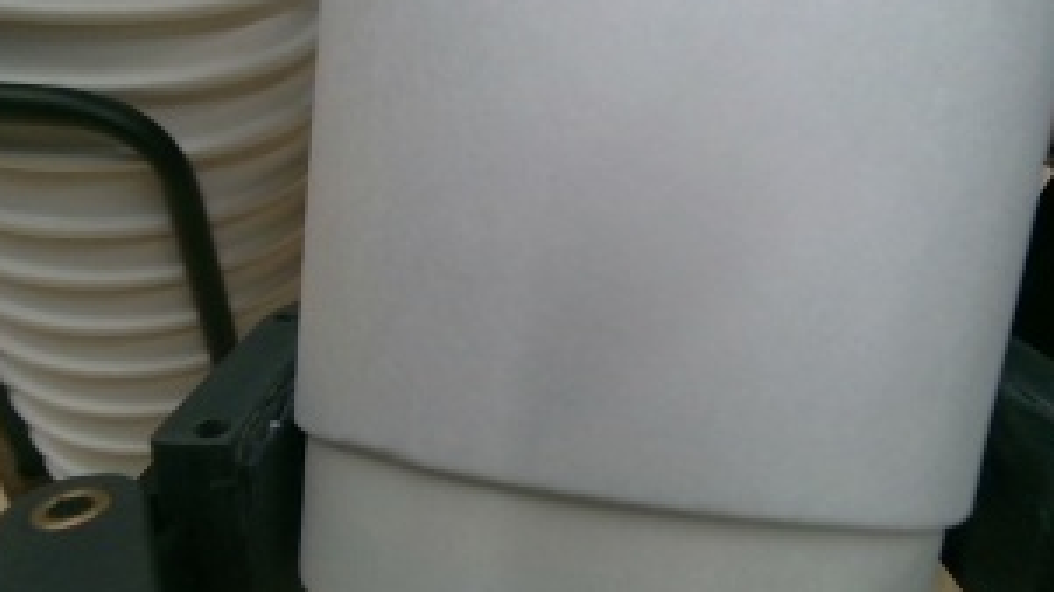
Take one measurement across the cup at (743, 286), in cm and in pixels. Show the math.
True span ≈ 6.0 cm
Opposite edges: (307, 256), (1012, 306)
Span in pixels = sqrt((1012 - 307)^2 + (306 - 256)^2) = 707 px
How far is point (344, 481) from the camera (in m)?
0.067
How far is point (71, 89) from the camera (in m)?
0.123
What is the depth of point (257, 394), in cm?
7.7
